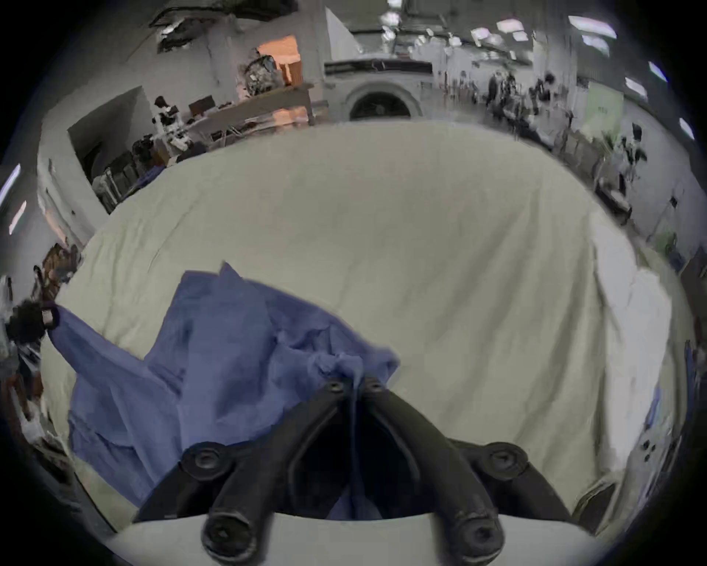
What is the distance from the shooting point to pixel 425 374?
0.129 m

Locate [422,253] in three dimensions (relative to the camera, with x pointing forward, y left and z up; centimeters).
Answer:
(18.6, -6.4, 2.7)

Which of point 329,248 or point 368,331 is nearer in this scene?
point 368,331

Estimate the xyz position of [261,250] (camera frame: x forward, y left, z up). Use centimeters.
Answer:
(20.7, 9.7, 3.4)

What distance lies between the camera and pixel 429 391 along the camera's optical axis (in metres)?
0.123

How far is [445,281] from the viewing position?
168 mm

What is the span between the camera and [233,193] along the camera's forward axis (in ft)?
0.982

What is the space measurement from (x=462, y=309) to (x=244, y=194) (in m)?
0.337

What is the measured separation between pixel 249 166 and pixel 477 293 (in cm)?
47.5

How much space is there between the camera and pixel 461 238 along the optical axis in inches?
7.61

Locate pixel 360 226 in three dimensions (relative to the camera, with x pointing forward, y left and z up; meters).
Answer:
(0.213, -0.008, 0.059)

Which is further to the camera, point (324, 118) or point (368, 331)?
point (324, 118)

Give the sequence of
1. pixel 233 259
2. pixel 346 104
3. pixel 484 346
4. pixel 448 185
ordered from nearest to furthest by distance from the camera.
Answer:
pixel 484 346
pixel 233 259
pixel 448 185
pixel 346 104

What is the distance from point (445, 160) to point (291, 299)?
1.109 feet

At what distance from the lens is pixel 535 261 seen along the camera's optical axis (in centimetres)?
17.0

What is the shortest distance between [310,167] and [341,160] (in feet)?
0.179

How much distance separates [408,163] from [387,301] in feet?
0.835

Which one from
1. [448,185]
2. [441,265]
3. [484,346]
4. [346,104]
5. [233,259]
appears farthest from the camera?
[346,104]

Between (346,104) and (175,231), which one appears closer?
(175,231)

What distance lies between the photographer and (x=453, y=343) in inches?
5.46

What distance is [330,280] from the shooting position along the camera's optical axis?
0.179 metres

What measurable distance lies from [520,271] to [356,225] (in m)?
0.176

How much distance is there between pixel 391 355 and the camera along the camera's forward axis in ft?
0.449
